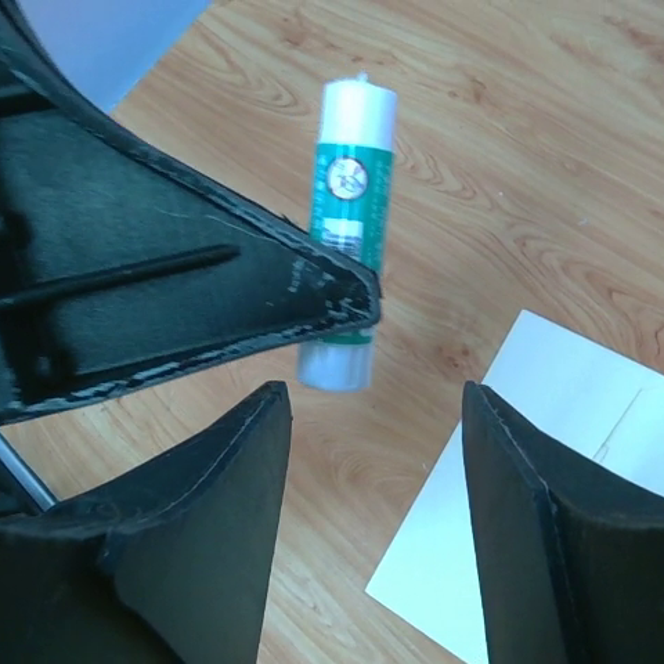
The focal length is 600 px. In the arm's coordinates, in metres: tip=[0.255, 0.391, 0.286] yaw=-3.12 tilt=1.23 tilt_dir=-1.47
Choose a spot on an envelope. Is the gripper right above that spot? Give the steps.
Envelope: pixel (619, 411)
Where the gripper would land: (350, 400)
Error right in the image ≈ 0.110 m
Error up in the image ≈ 0.047 m
Image right, in the arm's axes = (cos(yaw), sin(yaw)) = (cos(-3.12), sin(-3.12)) = (-1.000, -0.022)
Image up, in the arm's axes = (-sin(yaw), cos(yaw)) = (0.022, -1.000)
Move = error right × image right + error up × image up = 0.110 × (-1.000, -0.022) + 0.047 × (0.022, -1.000) = (-0.109, -0.049) m
New position = tip + move = (0.255, 0.391) + (-0.109, -0.049) = (0.146, 0.342) m
Length of the move = √((-0.109)² + (-0.049)²) = 0.120 m
Lined up (within 0.02 m)? 0.120 ≥ 0.02, so no
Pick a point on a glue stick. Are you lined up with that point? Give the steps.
Glue stick: pixel (353, 145)
Where the gripper would land: (350, 400)
Error right in the image ≈ 0.008 m
Error up in the image ≈ 0.052 m
Image right, in the arm's axes = (cos(yaw), sin(yaw)) = (cos(-3.12), sin(-3.12)) = (-1.000, -0.022)
Image up, in the arm's axes = (-sin(yaw), cos(yaw)) = (0.022, -1.000)
Move = error right × image right + error up × image up = 0.008 × (-1.000, -0.022) + 0.052 × (0.022, -1.000) = (-0.007, -0.052) m
New position = tip + move = (0.255, 0.391) + (-0.007, -0.052) = (0.248, 0.339) m
Length of the move = √((-0.007)² + (-0.052)²) = 0.052 m
Lined up (within 0.02 m)? 0.052 ≥ 0.02, so no
